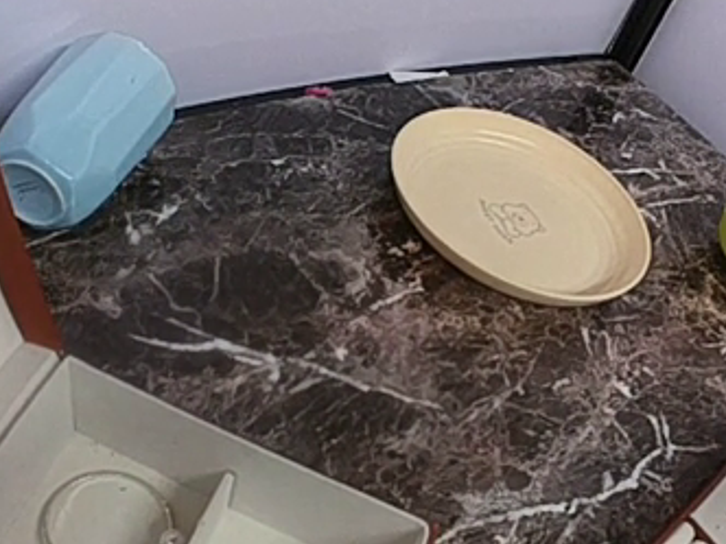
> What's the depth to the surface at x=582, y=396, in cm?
The depth is 43.8 centimeters.
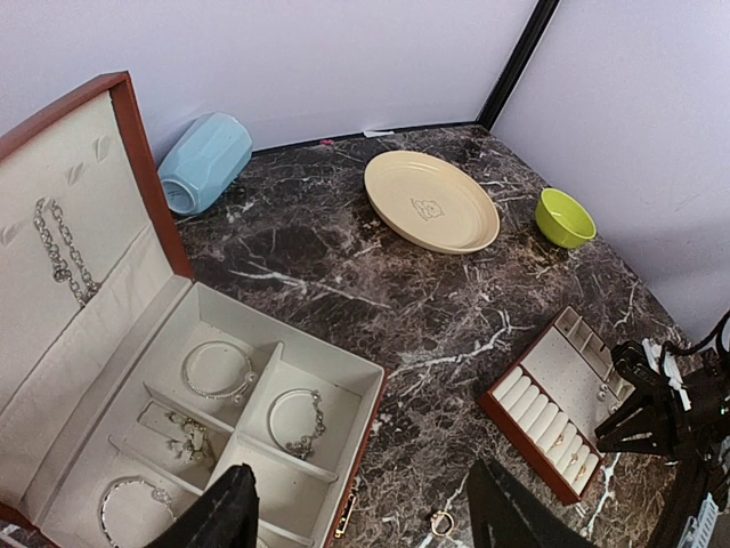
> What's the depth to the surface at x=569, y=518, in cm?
The depth is 30.2 centimeters.
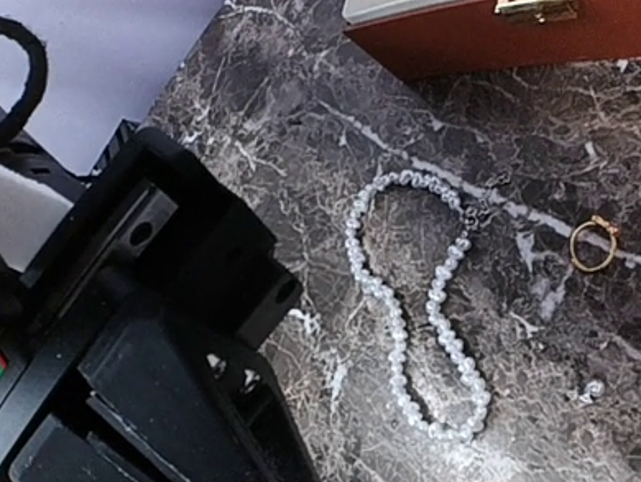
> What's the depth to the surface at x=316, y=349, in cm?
The depth is 31.7 centimeters.
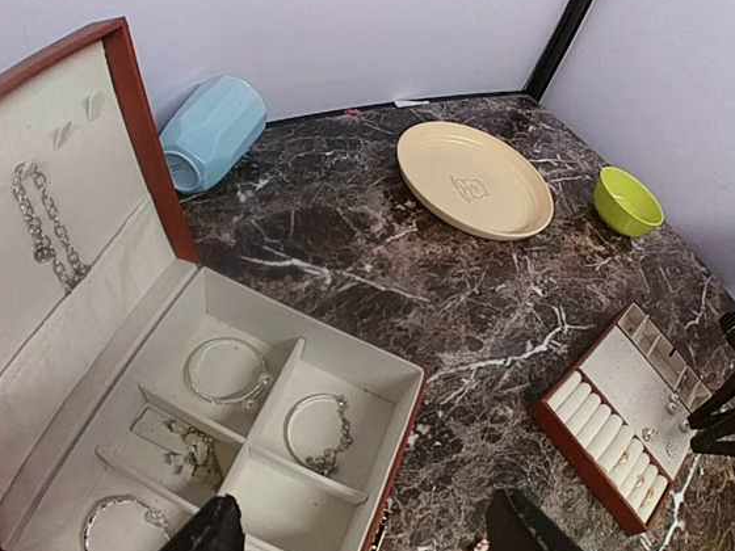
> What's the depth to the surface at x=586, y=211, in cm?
The depth is 57.4 centimeters.
